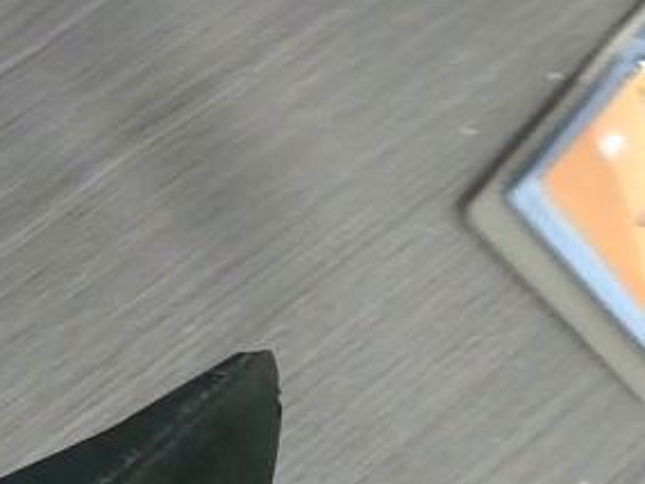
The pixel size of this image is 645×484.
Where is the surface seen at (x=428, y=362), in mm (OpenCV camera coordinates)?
(34, 39, 314)

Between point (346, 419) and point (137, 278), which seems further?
point (346, 419)

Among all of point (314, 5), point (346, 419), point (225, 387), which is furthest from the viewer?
point (346, 419)

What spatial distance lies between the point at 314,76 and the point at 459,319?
0.089m

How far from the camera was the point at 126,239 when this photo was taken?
28.7 centimetres

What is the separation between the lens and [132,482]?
0.099m

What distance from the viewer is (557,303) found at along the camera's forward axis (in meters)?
0.320

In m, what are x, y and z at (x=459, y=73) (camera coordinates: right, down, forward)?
(0.043, -0.052, 0.302)

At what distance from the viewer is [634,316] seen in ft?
1.023

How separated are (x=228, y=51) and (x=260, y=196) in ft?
0.138

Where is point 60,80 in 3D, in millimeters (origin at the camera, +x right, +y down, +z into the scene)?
(-67, -43, 278)

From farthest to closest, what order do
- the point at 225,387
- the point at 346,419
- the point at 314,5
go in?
the point at 346,419 > the point at 314,5 > the point at 225,387

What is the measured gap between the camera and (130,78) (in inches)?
11.09

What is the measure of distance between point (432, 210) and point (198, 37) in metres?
0.085

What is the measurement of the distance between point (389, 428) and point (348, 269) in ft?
0.176

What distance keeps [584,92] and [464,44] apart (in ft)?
0.140

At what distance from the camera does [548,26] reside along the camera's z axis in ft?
1.002

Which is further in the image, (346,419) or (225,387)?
(346,419)

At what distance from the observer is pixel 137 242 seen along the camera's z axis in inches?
11.36

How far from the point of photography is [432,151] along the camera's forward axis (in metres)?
0.303

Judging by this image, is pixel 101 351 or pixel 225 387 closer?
pixel 225 387

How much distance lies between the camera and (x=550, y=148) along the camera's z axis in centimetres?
30.0
